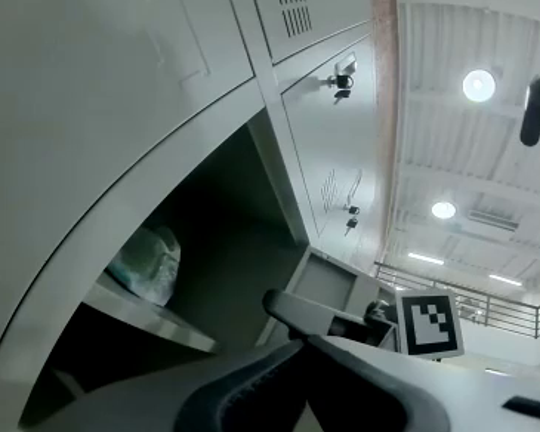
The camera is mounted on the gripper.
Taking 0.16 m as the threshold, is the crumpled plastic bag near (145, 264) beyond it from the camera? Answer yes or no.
Yes.
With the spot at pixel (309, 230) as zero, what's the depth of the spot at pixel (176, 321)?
Around -0.10 m.
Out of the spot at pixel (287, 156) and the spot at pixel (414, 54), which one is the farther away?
The spot at pixel (414, 54).
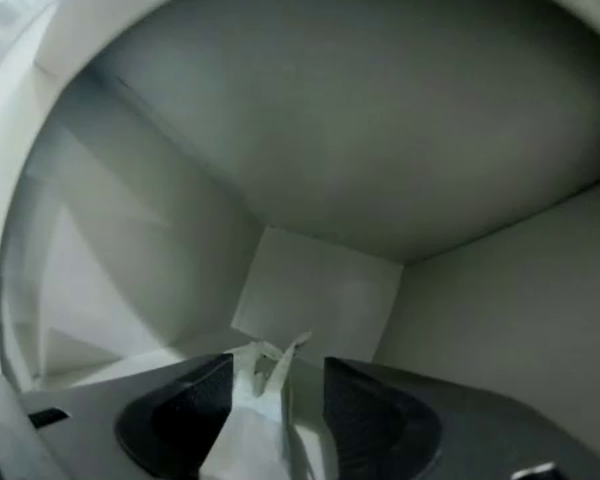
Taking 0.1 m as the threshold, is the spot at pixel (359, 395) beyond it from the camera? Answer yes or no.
No.
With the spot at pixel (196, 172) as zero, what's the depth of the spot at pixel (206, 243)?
Around 0.05 m.
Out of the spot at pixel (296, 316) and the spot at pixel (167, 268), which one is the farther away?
The spot at pixel (296, 316).
